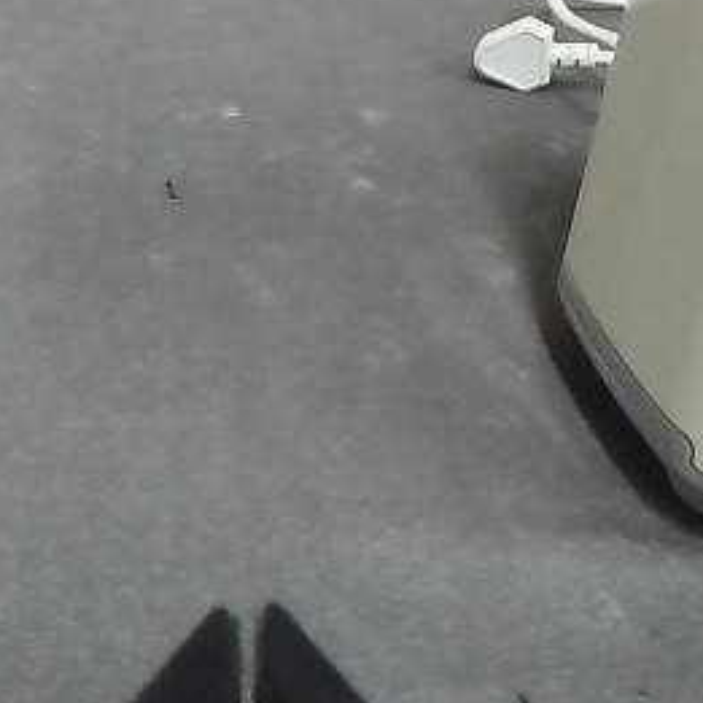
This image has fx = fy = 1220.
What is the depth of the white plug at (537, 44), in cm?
57.4
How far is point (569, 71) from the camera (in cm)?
60.7
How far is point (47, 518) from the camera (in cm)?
31.6
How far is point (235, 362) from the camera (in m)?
0.383
